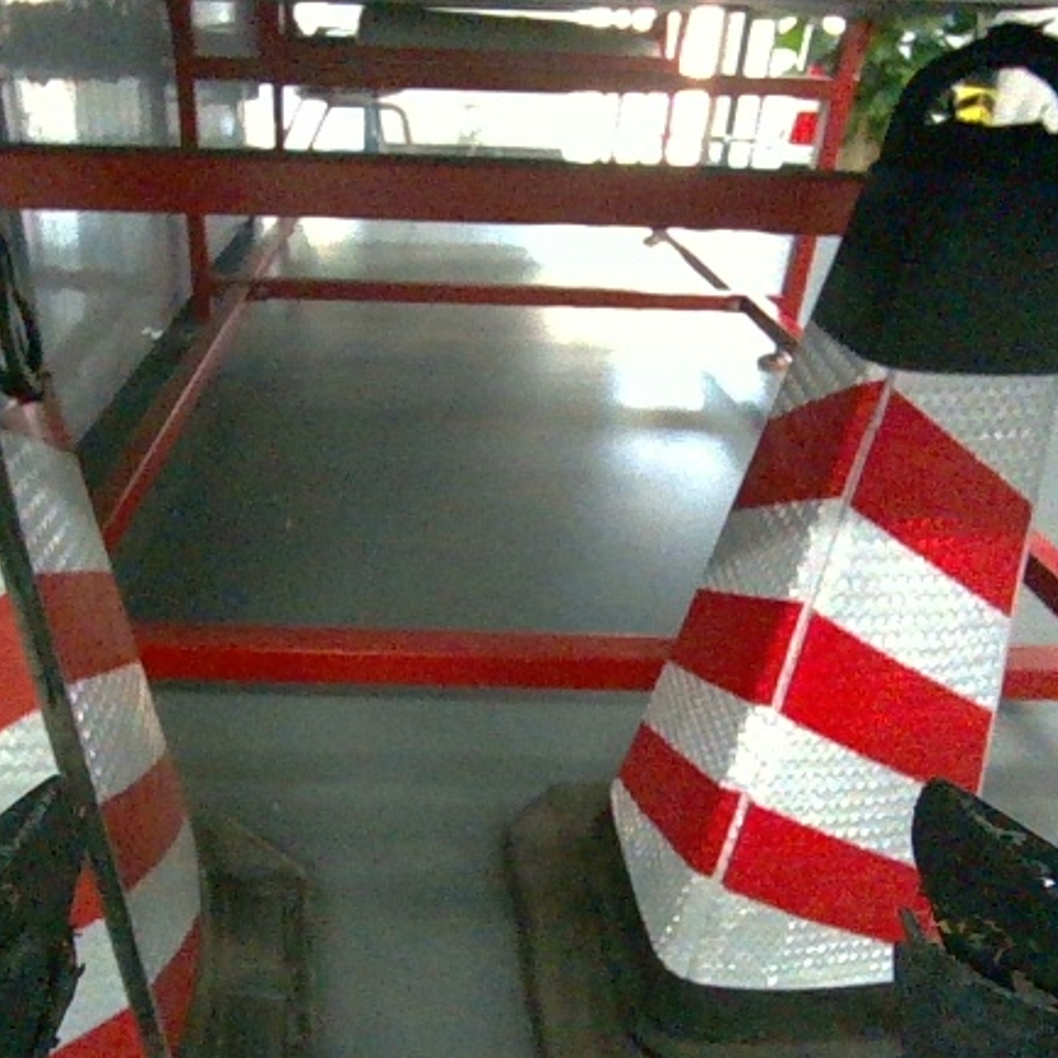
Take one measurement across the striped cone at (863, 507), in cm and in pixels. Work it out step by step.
Actual span: about 16.0 cm
Edge pixels: (753, 461), (1021, 574)
Apparent span = sqrt((1021 - 753)^2 + (574 - 461)^2) = 291 px
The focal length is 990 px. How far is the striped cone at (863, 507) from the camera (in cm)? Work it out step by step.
Distance from the camera = focal length * actual span / apparent span = 990 * 16.0 / 291 = 54.4 cm
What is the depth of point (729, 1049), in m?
0.67
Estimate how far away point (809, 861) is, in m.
0.62
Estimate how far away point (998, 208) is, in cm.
46.8
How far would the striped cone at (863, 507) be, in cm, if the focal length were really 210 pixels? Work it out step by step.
Distance from the camera = focal length * actual span / apparent span = 210 * 16.0 / 291 = 11.5 cm
